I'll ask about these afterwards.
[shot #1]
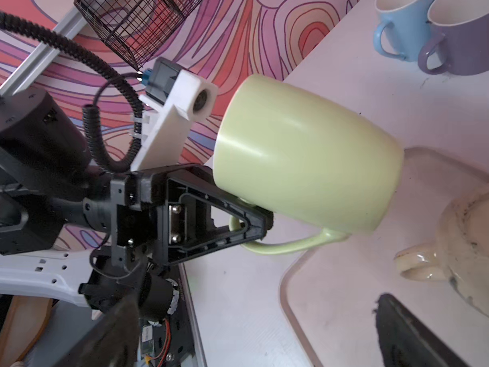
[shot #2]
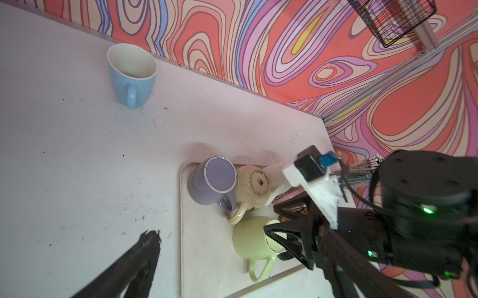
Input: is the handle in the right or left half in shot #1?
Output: Right
